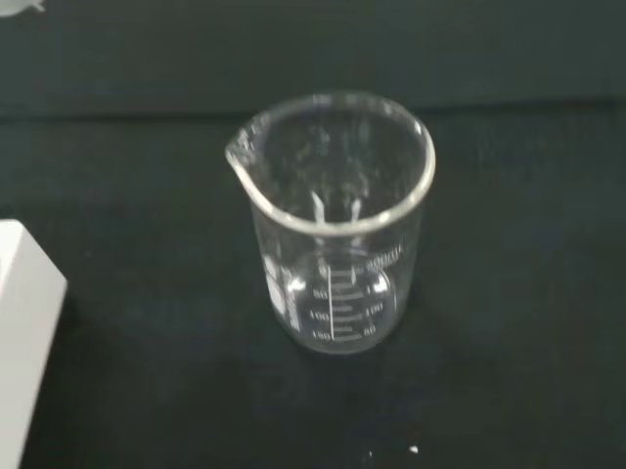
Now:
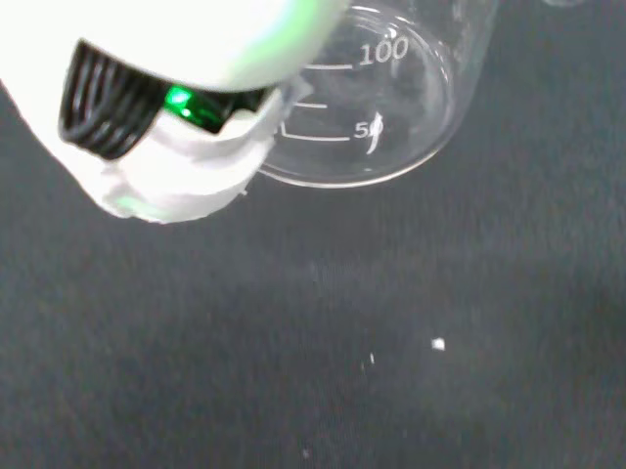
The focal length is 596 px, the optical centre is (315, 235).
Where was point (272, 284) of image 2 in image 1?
[311, 393]
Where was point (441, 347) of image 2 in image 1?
[415, 451]
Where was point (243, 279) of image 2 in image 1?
[292, 387]
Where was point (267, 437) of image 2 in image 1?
out of view
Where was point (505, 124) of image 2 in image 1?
[493, 267]
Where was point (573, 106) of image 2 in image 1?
[549, 254]
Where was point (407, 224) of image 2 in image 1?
[408, 352]
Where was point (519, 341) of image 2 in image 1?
[468, 456]
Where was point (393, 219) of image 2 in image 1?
[399, 347]
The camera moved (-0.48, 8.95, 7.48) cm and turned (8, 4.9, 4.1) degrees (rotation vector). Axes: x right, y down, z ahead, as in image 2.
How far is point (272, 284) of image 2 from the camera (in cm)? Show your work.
In image 1: (311, 393)
Lens distortion: small
Corrected for the turn = (311, 393) rotated by (-8, -4.9, -4.1) degrees = (273, 489)
Disparity in y = 489 - 284 = 205 px
Pixels from centre = 489 - 235 = 254 px
Depth = (focal length · move down - pixels from centre · move ahead) / disparity = (596 · 8.95 - 254 · 7.48) / 205 = (5334.2 - 1899.92) / 205 = 3434.28 / 205 = 16.8 cm
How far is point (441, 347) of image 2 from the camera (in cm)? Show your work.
In image 1: (415, 451)
Lens distortion: small
Corrected for the turn = (415, 451) rotated by (-8, -4.9, -4.1) degrees = (387, 541)
Disparity in y = 541 - 347 = 194 px
Pixels from centre = 541 - 235 = 306 px
Depth = (focal length · move down - pixels from centre · move ahead) / disparity = (596 · 8.95 - 306 · 7.48) / 194 = (5334.2 - 2288.88) / 194 = 3045.32 / 194 = 15.7 cm
